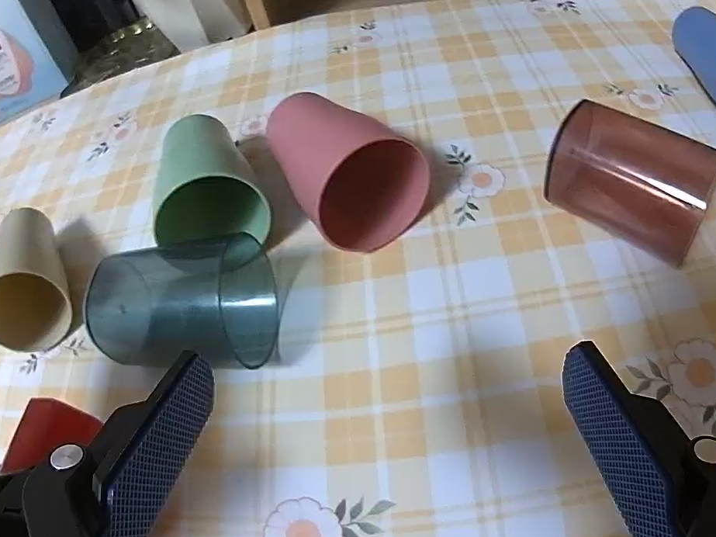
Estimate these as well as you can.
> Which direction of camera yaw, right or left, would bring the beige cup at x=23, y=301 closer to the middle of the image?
left
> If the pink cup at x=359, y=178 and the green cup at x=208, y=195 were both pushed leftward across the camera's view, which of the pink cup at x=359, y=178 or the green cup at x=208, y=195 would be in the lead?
the green cup
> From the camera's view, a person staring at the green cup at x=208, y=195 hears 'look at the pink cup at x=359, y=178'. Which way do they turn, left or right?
right
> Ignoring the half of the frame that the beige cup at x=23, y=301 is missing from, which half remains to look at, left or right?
left
